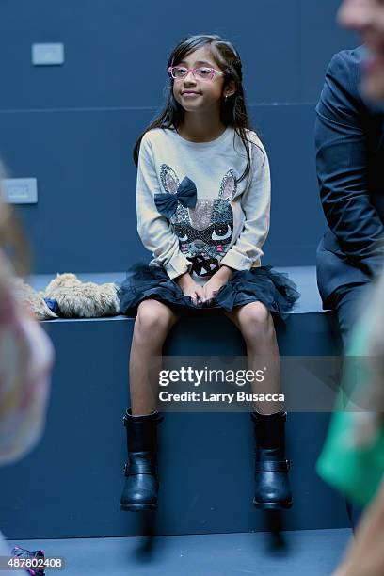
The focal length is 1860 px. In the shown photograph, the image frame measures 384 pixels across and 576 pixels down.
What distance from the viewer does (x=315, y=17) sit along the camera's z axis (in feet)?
22.8

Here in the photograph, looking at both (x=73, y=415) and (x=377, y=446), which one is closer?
(x=377, y=446)

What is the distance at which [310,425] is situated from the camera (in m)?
4.91

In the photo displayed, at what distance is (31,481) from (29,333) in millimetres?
2979

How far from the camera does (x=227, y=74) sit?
515 centimetres

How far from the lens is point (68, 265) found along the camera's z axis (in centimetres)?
689

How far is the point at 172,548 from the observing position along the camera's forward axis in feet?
15.6

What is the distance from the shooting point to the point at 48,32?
273 inches

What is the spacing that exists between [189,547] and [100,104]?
2.61 meters

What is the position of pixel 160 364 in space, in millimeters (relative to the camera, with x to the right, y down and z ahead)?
(-82, 199, 4814)

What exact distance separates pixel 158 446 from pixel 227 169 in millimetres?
781

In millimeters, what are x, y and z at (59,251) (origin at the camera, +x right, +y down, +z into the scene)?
(-489, -134, 6870)

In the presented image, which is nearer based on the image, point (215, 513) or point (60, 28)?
point (215, 513)

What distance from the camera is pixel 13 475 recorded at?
4950 millimetres

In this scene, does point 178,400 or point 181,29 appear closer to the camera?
point 178,400

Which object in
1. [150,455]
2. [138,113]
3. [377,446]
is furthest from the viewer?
[138,113]

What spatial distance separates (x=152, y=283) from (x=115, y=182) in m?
2.05

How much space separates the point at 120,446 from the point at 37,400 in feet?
9.49

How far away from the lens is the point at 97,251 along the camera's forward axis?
6.89 m

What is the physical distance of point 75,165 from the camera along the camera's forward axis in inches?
269

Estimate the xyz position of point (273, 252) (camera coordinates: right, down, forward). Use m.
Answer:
(0.30, -0.13, 6.86)

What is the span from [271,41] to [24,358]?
16.7ft

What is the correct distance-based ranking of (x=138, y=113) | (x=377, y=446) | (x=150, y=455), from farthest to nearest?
(x=138, y=113) → (x=150, y=455) → (x=377, y=446)
